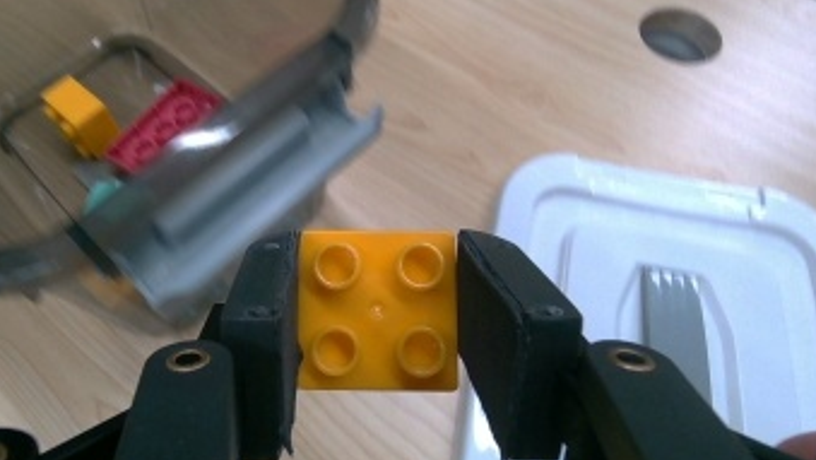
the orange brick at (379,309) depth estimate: 98 millimeters
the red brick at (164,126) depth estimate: 289 millimeters
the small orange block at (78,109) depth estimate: 268 millimeters
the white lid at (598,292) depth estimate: 247 millimeters
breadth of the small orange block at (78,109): 27 millimeters
